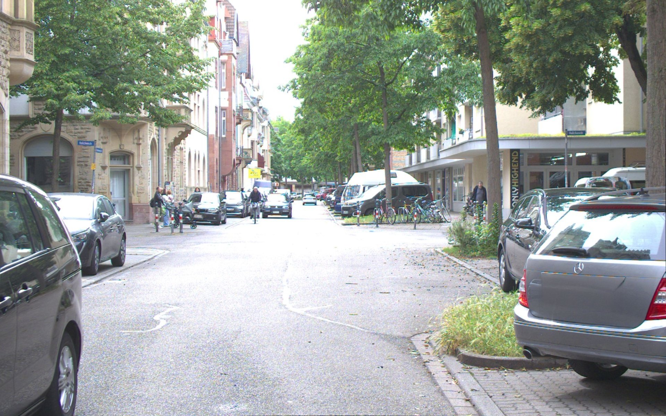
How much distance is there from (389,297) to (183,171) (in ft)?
142

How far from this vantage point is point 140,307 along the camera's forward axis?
1525cm

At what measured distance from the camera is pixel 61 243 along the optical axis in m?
7.51

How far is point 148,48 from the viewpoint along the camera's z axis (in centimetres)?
4286

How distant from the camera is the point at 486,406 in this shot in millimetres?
8323

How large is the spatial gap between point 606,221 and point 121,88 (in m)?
35.1

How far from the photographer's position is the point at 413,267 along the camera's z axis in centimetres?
2181

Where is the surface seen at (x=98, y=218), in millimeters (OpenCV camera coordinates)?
(-4202, 271, 21526)

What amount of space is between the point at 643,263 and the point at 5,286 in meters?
4.13

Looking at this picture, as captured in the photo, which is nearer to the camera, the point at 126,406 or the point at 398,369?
the point at 126,406

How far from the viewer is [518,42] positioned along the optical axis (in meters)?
35.3

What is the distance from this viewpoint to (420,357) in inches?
419

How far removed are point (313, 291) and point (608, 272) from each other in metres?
9.62

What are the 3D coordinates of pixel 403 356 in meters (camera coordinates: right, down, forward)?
(0.65, 1.35, 10.57)

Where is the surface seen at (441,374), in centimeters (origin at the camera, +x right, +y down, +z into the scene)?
(90, 138, 966)

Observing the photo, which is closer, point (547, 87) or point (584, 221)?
point (584, 221)

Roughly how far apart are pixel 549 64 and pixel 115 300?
21008 millimetres

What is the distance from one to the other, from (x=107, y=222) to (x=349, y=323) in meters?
9.53

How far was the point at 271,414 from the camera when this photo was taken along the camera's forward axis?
7.99 meters

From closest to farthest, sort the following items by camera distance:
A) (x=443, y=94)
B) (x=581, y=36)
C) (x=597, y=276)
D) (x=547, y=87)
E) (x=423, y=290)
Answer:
1. (x=597, y=276)
2. (x=423, y=290)
3. (x=581, y=36)
4. (x=547, y=87)
5. (x=443, y=94)

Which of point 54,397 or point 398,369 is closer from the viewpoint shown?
point 54,397

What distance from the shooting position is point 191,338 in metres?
12.1

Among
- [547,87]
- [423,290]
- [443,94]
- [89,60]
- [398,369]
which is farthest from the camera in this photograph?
[443,94]
